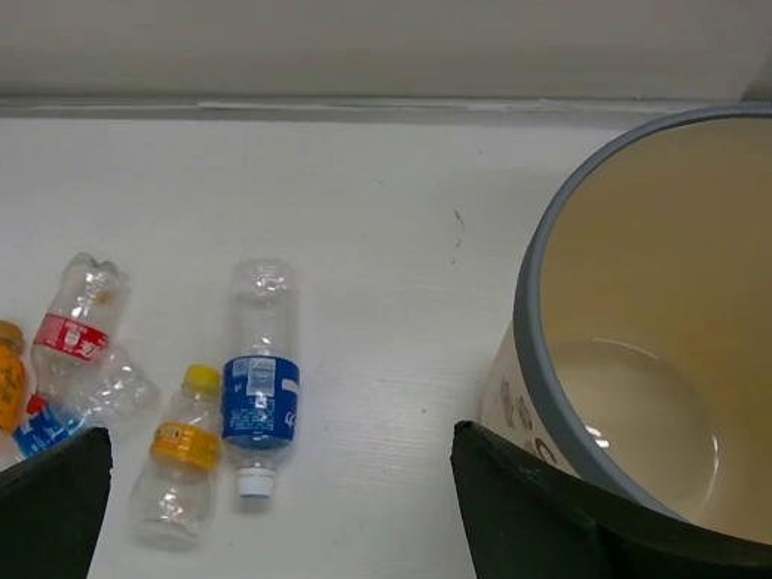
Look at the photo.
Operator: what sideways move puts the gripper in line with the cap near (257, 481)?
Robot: 1.1 in to the left
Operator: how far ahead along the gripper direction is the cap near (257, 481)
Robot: approx. 5.8 in
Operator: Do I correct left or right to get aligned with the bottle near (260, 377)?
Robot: left
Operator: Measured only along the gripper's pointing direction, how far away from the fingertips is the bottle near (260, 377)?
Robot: approx. 8.6 in
